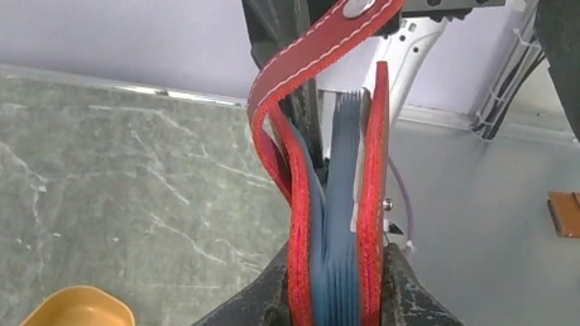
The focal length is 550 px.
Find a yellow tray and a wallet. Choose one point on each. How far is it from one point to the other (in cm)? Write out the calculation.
Yellow tray: pixel (81, 312), depth ≈ 58.9 cm
Wallet: pixel (335, 248), depth ≈ 10.3 cm
Offset in the image plane ≈ 33.5 cm
Depth offset = 58.9 − 10.3 = 48.6 cm
Distance = √(offset in the image plane² + depth offset²) = √(33.5² + 48.6²) = 59.0 cm
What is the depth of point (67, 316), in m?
0.58
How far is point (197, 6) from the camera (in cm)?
78.0
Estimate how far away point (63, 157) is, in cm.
72.1
